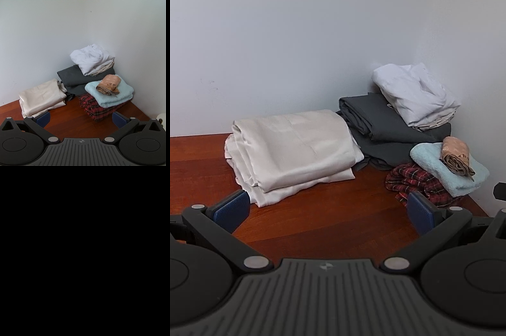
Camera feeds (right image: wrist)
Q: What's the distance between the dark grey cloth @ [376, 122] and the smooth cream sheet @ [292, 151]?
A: 0.207 m.
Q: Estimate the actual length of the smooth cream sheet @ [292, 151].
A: 0.282 m.
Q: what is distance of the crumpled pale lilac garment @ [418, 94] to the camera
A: 0.595 m.
